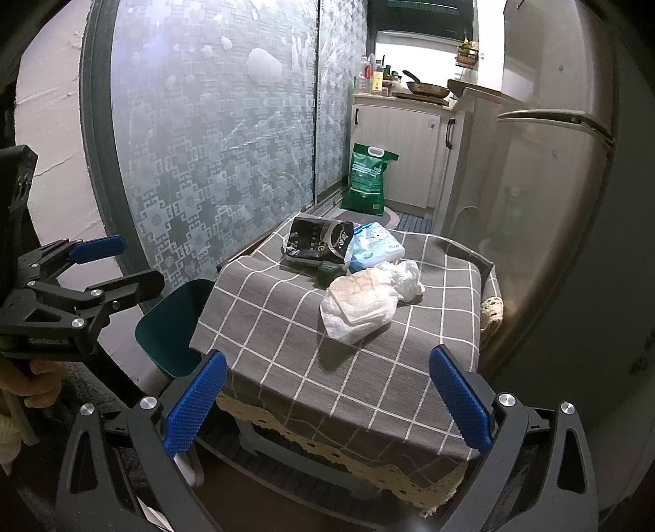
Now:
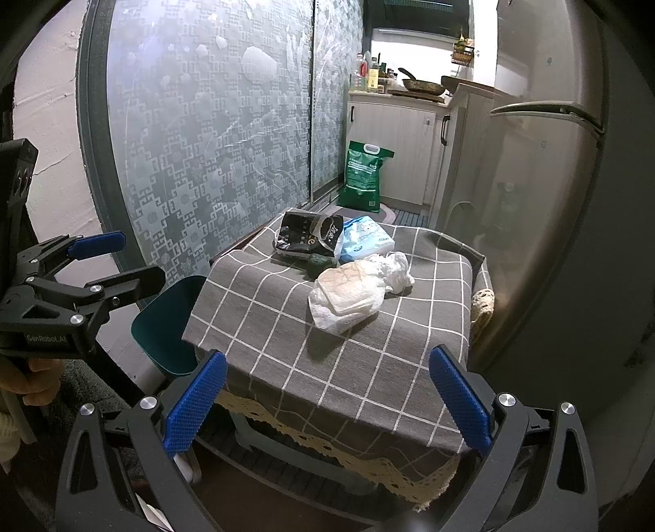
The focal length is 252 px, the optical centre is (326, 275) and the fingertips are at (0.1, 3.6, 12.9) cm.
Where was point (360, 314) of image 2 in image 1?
[372, 324]
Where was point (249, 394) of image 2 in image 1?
[258, 402]
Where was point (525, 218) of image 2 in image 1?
[531, 223]
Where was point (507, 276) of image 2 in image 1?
[516, 284]
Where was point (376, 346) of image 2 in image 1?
[388, 355]
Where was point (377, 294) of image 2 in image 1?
[390, 303]
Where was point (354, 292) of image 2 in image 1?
[367, 301]
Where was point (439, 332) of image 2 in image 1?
[451, 341]
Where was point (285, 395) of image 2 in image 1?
[295, 404]
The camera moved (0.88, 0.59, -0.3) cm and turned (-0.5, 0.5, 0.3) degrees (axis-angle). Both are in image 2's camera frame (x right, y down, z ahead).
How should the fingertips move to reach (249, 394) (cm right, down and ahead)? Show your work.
In image 1: (258, 402)
Lens distortion: too large to triangulate
Depth by eye ≈ 23.5 cm
Right of the camera ≈ -8.2 cm
Down from the camera ≈ 12.5 cm
From the fingertips = (right, down, depth) − fingertips = (-8.2, 12.5, 23.5) − (0.1, 3.6, 12.9) = (-8.3, 8.9, 10.6) cm
Would closing now pinch that exact spot? no
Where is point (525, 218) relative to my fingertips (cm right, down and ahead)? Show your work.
In image 1: (531, 223)
Lens distortion: too large to triangulate
Depth by eye ≈ 19.9 cm
Right of the camera ≈ 20.9 cm
Down from the camera ≈ -6.1 cm
From the fingertips = (right, down, depth) − fingertips = (20.9, -6.1, 19.9) − (0.1, 3.6, 12.9) = (20.8, -9.7, 7.0) cm
Would closing now pinch that exact spot? no
